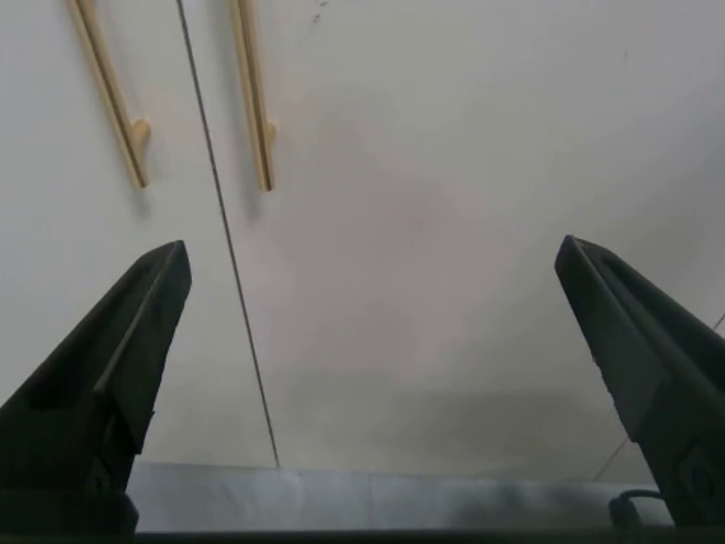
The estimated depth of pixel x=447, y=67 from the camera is 10.9 inches.
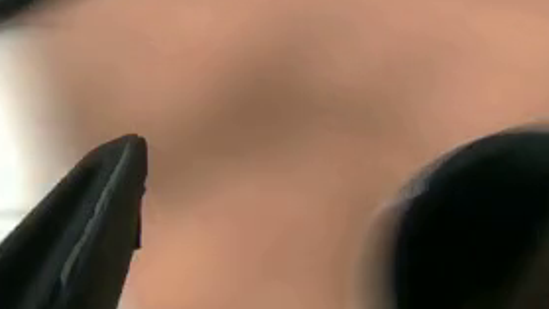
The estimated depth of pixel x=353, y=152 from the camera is 23.8 inches.
